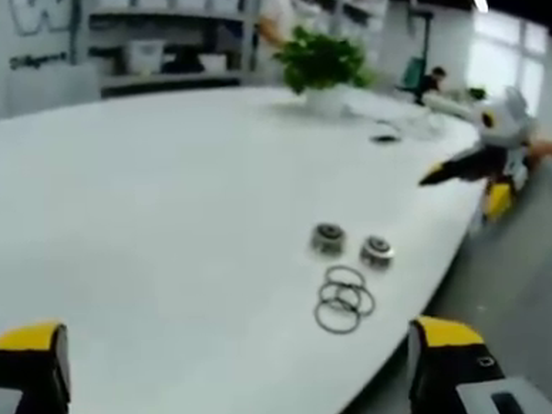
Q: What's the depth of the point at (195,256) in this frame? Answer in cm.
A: 31.6
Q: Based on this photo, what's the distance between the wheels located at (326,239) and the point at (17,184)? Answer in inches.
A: 19.7
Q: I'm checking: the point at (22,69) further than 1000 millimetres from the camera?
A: Yes
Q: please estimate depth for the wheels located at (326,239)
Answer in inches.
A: 13.8
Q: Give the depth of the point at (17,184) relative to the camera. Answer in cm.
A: 37.6
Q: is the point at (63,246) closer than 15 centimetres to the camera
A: No
